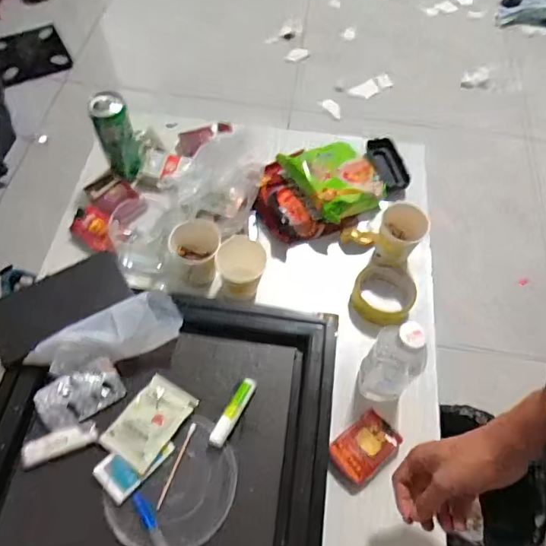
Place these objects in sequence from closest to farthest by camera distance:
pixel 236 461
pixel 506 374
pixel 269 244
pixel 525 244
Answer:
pixel 236 461
pixel 269 244
pixel 506 374
pixel 525 244

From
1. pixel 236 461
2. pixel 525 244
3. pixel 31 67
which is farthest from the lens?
pixel 31 67

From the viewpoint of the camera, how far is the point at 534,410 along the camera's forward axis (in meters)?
0.431

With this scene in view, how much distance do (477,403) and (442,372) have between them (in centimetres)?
11.4

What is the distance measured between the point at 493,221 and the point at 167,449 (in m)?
1.356

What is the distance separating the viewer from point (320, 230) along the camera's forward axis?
768mm

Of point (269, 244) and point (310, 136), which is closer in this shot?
point (269, 244)

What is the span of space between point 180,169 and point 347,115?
1028 millimetres

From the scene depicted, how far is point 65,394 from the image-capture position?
0.572 metres

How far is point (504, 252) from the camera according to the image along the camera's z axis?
1543 millimetres

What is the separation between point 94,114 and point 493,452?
67.2cm

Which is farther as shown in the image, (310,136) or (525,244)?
(525,244)

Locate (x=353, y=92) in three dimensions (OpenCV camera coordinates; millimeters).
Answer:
(280, -632, 1675)

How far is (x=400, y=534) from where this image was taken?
57.1 cm

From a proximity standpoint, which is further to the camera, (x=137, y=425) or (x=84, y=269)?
(x=84, y=269)

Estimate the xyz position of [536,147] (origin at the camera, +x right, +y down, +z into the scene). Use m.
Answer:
(0.842, -0.400, 1.536)

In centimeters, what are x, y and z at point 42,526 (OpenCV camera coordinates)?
(-24.5, 26.9, 50.7)

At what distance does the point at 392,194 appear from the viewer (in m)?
0.804

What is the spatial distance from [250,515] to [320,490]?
8.4cm

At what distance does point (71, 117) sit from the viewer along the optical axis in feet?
5.347

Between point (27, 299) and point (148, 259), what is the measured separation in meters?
0.179

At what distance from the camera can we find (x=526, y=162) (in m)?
1.538

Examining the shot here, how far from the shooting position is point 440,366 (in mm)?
1225
